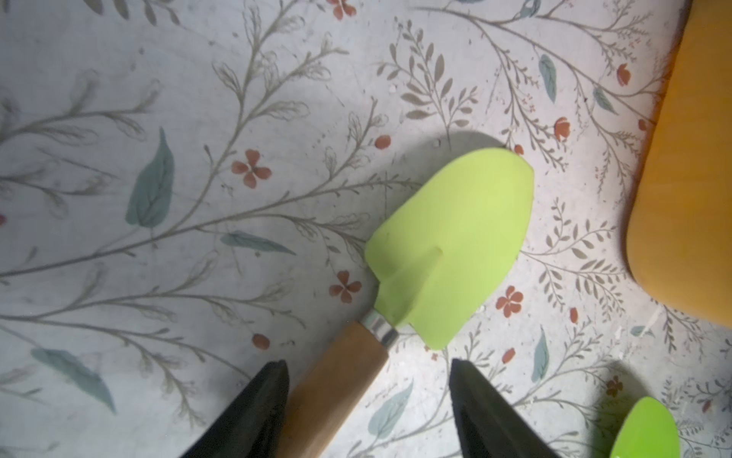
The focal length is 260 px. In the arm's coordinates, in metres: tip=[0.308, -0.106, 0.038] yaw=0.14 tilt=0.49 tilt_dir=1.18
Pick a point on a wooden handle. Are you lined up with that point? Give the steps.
Wooden handle: pixel (336, 388)
Spot straight below the gripper: (361, 367)
Gap right in the image ≈ -0.010 m
Gap up in the image ≈ -0.006 m
Image right, in the arm's axes = (cos(yaw), sin(yaw)) = (cos(0.14), sin(0.14)) = (0.990, 0.140)
Image up, in the arm's axes = (-sin(yaw), cos(yaw)) = (-0.140, 0.990)
Move = gap right · image right + gap up · image up = -0.010 · (0.990, 0.140) + (-0.006) · (-0.140, 0.990) = (-0.009, -0.007) m
Target = tip + move = (0.308, -0.106) + (-0.009, -0.007) = (0.299, -0.113) m
Length of the move = √((-0.009)² + (-0.007)²) = 0.011 m
Lined up (within 0.02 m)? 0.011 < 0.02, so yes
